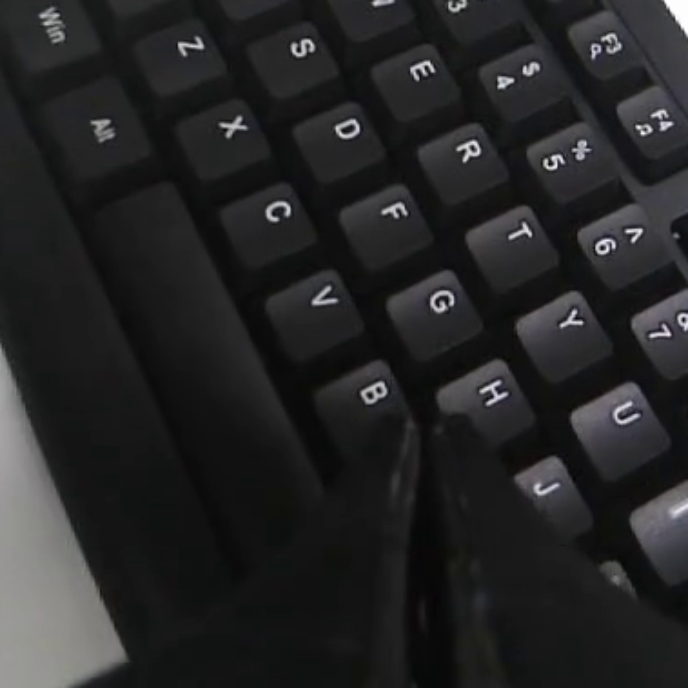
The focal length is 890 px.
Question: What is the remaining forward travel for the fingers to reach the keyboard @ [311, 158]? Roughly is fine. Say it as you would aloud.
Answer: six centimetres

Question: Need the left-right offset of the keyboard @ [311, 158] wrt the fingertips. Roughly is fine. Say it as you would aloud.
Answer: left two centimetres

